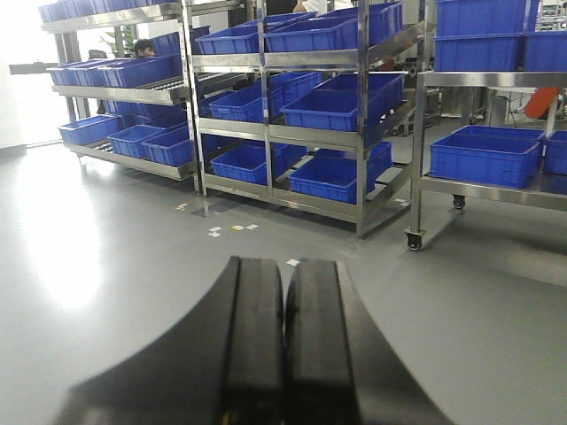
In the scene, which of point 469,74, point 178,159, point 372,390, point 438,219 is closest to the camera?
point 372,390

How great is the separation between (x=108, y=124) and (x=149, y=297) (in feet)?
8.275

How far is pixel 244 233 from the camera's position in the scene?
2371mm

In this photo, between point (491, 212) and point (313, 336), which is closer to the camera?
point (313, 336)

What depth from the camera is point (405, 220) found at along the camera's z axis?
242.9 cm

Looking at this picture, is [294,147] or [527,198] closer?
[527,198]

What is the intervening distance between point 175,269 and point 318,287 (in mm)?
1996

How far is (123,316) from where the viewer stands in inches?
65.98

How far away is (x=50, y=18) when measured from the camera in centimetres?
352.1

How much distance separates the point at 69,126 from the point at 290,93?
224.5 centimetres

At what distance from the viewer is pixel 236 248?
7.227 feet

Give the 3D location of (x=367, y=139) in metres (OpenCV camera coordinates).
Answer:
(0.454, -0.262, 2.139)

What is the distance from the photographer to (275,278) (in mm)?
103

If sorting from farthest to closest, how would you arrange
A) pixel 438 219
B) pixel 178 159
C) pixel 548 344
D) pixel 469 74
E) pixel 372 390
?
1. pixel 178 159
2. pixel 438 219
3. pixel 469 74
4. pixel 548 344
5. pixel 372 390

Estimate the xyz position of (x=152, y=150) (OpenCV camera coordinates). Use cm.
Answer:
(-84.5, -30.2, 306.8)

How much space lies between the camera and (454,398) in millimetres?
1220

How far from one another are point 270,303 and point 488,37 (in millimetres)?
1949

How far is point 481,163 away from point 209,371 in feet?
6.695

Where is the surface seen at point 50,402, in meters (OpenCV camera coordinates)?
(-0.644, 0.605, 1.276)

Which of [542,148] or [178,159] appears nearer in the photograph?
[542,148]

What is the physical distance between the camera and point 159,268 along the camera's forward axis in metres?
2.028

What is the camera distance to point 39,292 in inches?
73.94

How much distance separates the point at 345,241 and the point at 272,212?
1.901 feet
